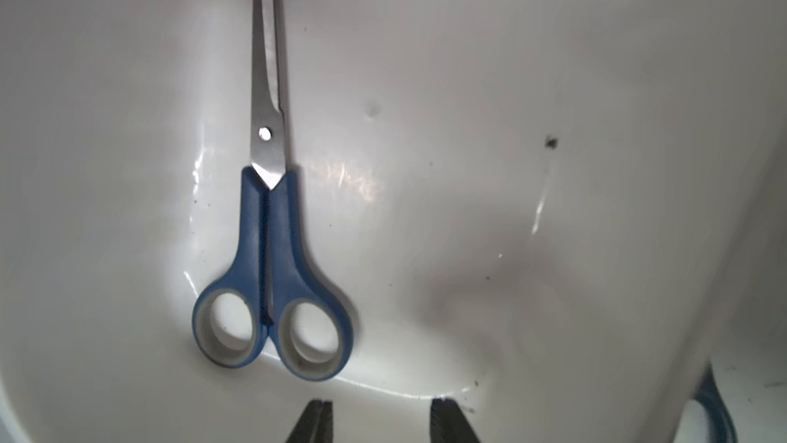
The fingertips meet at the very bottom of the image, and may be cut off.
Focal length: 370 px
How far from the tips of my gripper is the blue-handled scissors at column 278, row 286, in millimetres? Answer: 76 millimetres
